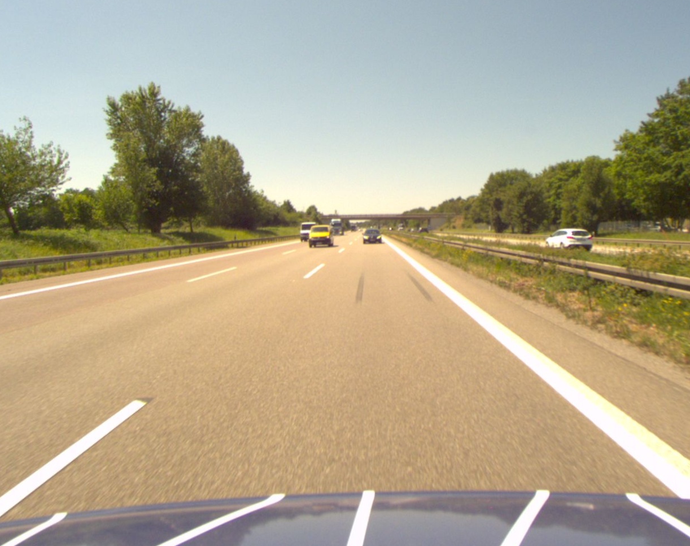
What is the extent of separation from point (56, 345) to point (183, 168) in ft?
149

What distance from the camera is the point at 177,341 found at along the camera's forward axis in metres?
8.28

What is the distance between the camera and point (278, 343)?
25.3ft

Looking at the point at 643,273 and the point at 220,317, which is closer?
the point at 643,273

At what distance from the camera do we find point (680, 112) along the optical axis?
56.0m

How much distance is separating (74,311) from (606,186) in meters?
60.9

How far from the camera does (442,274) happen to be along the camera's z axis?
54.3 ft

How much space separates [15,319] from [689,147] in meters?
64.5

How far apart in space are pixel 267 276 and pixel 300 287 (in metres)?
4.05

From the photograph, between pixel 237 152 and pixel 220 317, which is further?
pixel 237 152

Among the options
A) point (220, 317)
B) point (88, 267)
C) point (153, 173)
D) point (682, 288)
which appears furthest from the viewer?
point (153, 173)

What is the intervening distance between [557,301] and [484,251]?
9.34m

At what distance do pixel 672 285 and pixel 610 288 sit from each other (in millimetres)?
1792

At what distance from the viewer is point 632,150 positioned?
209 feet

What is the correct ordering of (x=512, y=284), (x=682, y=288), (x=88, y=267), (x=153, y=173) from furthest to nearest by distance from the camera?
(x=153, y=173)
(x=88, y=267)
(x=512, y=284)
(x=682, y=288)

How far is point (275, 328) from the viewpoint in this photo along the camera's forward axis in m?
8.83

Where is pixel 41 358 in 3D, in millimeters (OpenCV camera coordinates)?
(-4174, 1154, 7441)

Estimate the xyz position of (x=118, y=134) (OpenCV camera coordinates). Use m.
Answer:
(-22.42, -13.84, 51.34)

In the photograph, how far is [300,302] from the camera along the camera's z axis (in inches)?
468

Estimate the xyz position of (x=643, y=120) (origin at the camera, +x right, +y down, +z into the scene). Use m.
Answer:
(37.24, -19.03, 60.92)

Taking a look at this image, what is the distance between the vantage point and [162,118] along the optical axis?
51663 mm

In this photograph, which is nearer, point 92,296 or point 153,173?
point 92,296

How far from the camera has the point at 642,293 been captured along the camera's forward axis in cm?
796
